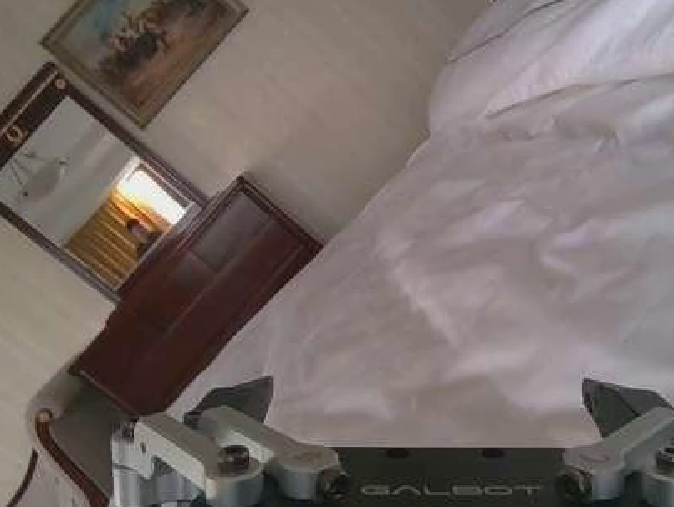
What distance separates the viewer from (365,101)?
3418mm

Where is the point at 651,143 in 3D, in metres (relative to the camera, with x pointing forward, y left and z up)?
(0.589, -0.296, 0.104)

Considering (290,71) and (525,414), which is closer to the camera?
(525,414)

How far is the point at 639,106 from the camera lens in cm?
64.1

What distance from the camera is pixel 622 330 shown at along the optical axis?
1.347ft

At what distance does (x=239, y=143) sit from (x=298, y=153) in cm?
30.0

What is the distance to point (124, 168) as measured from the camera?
3.334 meters

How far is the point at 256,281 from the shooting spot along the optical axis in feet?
9.972

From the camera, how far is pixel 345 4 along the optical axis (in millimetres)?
3334

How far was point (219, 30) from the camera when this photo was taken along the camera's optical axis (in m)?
3.293

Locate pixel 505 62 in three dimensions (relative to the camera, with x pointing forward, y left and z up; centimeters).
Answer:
(96.1, -25.4, 28.7)

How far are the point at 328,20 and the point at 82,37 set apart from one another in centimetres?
119.1

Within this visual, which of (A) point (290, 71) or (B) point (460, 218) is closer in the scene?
(B) point (460, 218)

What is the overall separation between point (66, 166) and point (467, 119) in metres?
2.589

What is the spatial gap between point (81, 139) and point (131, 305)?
89.5 centimetres

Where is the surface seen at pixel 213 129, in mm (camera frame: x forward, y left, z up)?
(3374, 617, 627)

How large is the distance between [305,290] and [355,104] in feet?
7.569

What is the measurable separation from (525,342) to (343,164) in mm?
3016

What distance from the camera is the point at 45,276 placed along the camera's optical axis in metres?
3.405

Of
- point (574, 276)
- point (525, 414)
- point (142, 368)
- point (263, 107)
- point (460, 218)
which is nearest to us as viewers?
point (525, 414)

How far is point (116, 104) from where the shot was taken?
3305mm

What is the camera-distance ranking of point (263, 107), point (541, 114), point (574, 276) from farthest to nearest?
1. point (263, 107)
2. point (541, 114)
3. point (574, 276)

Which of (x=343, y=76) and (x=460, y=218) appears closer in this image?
(x=460, y=218)
